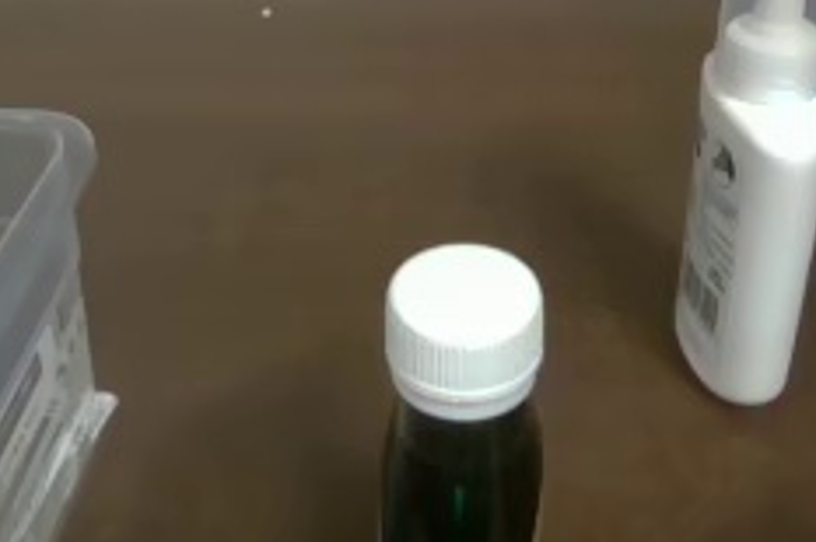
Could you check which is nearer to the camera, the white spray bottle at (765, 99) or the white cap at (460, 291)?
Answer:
the white cap
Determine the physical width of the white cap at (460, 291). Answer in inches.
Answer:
1.1 in
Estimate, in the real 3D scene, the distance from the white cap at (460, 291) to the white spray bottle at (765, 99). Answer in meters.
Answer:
0.126 m
